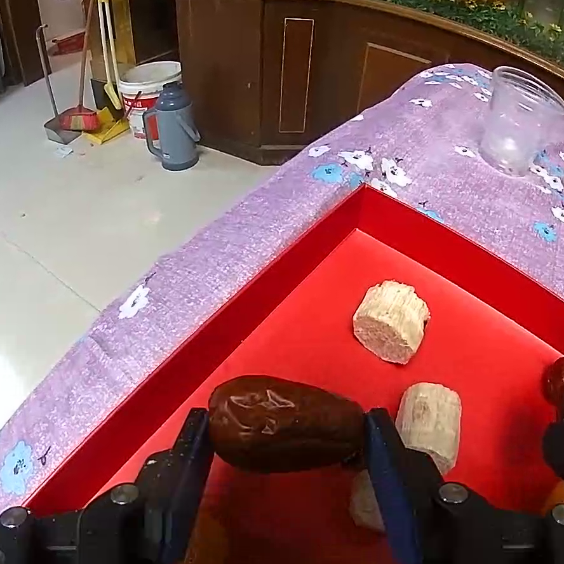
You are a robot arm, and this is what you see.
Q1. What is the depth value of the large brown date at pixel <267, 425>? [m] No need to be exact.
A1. About 0.10 m.

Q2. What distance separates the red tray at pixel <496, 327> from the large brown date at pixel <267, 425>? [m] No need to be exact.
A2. About 0.16 m.

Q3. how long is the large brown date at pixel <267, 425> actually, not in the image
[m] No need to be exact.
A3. About 0.04 m.

